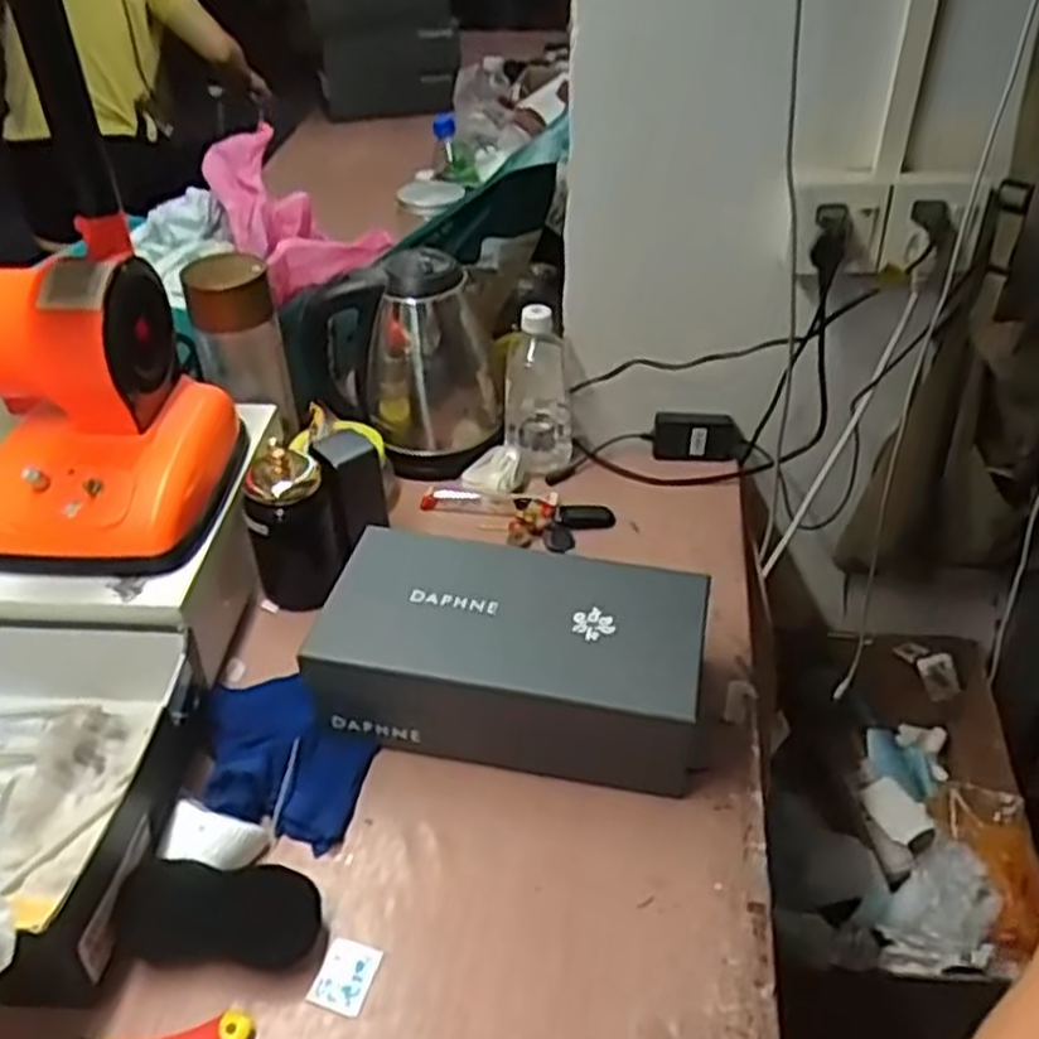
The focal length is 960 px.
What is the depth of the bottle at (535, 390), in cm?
102.1
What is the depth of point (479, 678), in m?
0.71
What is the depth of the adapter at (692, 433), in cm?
106.3
